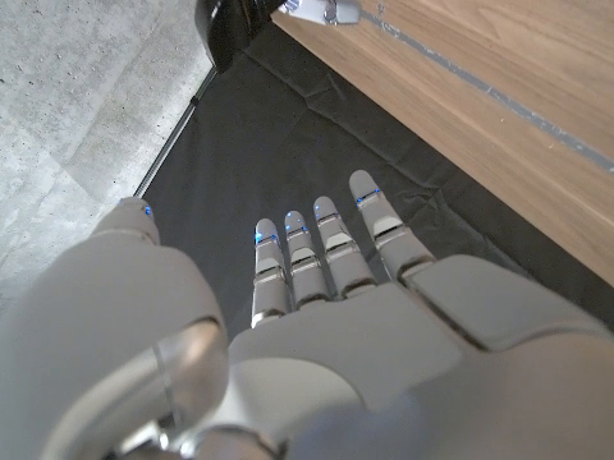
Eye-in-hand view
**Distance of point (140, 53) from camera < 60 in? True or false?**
true

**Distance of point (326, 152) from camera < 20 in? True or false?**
false

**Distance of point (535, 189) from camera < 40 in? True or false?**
true

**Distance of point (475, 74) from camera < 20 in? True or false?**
true

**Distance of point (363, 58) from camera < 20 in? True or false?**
false

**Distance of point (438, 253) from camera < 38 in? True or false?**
true

